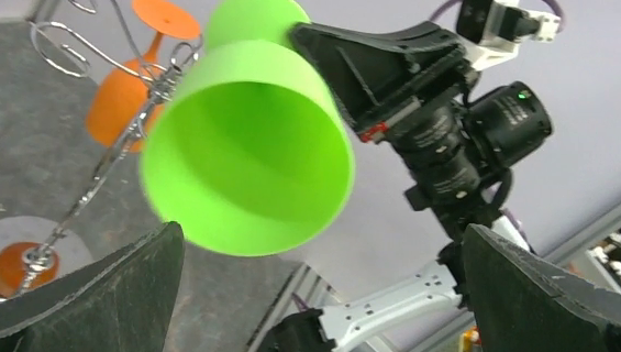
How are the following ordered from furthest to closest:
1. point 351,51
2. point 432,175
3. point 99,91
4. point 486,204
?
1. point 99,91
2. point 486,204
3. point 432,175
4. point 351,51

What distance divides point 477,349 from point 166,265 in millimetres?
1047

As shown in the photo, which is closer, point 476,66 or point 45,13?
point 476,66

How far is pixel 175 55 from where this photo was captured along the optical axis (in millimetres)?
476

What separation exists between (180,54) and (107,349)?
42.2 centimetres

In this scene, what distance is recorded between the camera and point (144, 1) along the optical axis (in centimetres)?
50.8

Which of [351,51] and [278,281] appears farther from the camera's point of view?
[278,281]

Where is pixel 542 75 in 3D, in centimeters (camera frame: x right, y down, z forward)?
(37.3, -16.2, 74.3)

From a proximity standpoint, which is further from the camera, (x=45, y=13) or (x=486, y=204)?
(x=45, y=13)

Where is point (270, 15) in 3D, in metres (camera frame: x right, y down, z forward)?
(-0.026, -0.104, 0.310)

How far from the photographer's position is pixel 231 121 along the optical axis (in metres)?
0.225

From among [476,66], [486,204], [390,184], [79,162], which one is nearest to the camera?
[476,66]

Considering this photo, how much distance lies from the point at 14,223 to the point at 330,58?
49.0 cm

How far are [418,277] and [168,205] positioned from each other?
524 mm

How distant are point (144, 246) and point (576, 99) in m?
0.789

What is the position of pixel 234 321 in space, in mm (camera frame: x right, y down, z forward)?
(-119, 230, 756)

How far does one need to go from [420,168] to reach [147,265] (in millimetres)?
304

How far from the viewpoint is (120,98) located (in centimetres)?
55.7

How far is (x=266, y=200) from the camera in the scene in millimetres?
217

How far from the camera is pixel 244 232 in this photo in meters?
0.210

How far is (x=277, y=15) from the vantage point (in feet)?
1.022

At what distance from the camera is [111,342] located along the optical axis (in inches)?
3.90

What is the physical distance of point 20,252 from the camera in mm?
583
